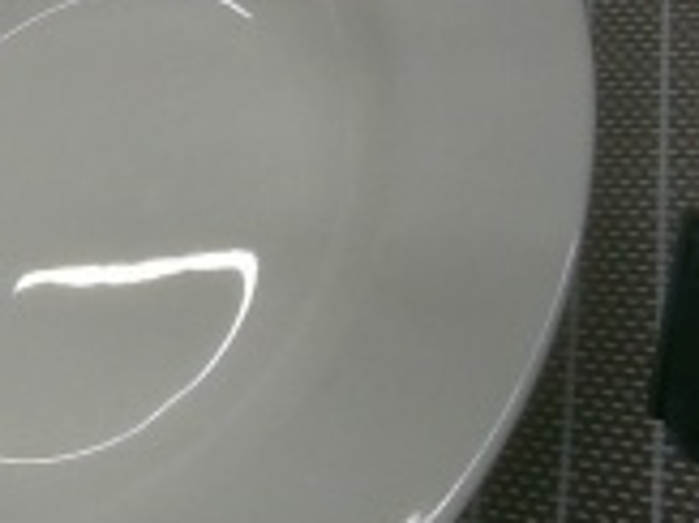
So how far away from us is pixel 165,165 in this picture?
A. 0.184m
B. 0.116m
Answer:
A
So how far away from us is pixel 32,229 in this picture?
A. 0.107m
B. 0.334m
C. 0.189m
D. 0.060m
Answer:
C
So how far away from us is pixel 533,62 in this picture?
A. 0.061m
B. 0.205m
C. 0.137m
D. 0.091m
Answer:
C
So how far away from us is pixel 280,32 in this picture?
A. 0.182m
B. 0.373m
C. 0.260m
Answer:
A
So how far away from us is pixel 538,426 in this picture?
A. 0.073m
B. 0.160m
Answer:
B
So how far away from us is pixel 491,2 in this picture?
A. 0.067m
B. 0.144m
Answer:
B
